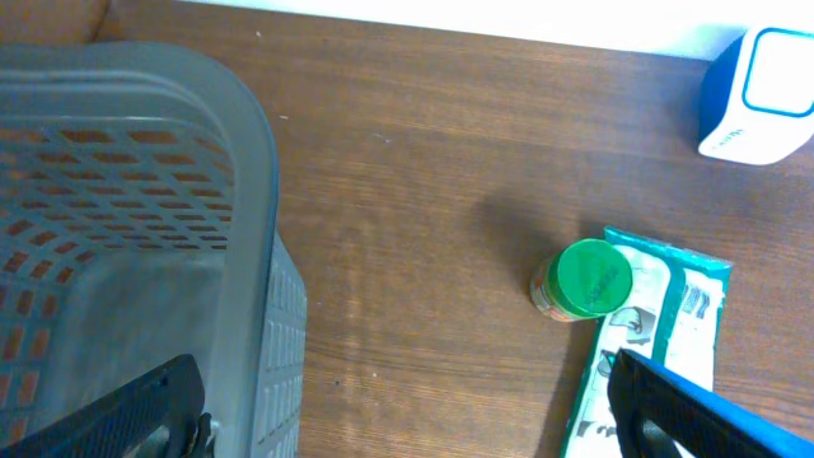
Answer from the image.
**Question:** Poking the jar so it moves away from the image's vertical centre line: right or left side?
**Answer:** left

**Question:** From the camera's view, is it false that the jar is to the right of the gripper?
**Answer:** no

